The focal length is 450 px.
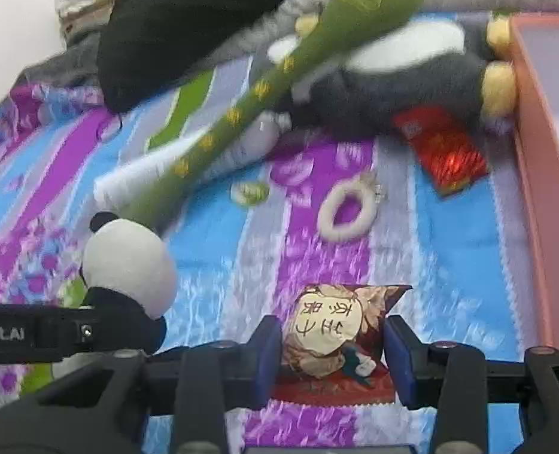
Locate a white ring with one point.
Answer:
[347,209]

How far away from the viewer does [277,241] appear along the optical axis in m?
0.394

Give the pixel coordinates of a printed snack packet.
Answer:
[341, 334]

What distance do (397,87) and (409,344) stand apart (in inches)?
12.86

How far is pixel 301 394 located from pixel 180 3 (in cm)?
64.1

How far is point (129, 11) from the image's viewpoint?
667mm

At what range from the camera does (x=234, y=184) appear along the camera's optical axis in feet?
1.538

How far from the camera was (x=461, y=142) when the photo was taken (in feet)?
1.275

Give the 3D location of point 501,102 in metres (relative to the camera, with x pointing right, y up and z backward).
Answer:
(0.193, 0.110, -0.344)

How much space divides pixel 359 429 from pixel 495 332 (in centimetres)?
11.1

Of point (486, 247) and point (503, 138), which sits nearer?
point (486, 247)

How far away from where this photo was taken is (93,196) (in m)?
0.513

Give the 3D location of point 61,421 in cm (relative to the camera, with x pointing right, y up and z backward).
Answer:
(-3.6, -3.1, -6.2)

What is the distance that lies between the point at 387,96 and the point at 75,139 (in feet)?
1.730

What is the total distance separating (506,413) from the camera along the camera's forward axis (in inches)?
8.67

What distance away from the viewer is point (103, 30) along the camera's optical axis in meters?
0.739

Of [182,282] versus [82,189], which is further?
[82,189]

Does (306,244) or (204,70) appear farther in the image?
(204,70)

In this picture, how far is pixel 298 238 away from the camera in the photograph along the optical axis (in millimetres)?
390
